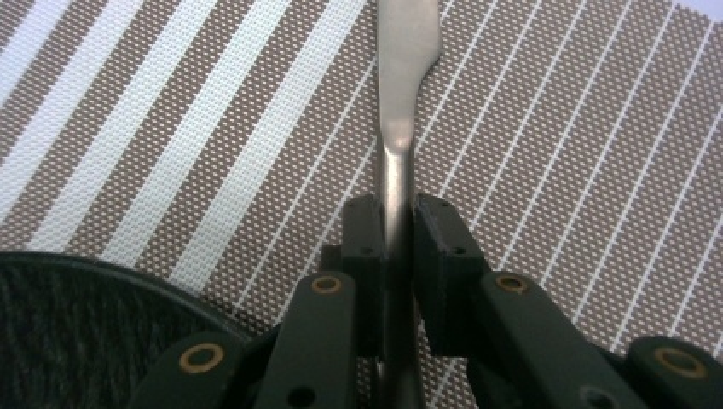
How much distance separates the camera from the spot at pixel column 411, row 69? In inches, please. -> About 3.7 inches
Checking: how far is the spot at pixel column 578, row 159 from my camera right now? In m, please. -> About 0.113 meters
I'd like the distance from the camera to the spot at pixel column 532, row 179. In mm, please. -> About 112 millimeters
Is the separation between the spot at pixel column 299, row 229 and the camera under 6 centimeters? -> Nope
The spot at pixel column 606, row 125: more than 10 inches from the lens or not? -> Nope
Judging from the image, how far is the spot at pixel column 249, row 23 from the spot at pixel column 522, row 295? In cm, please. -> About 11.4 centimeters
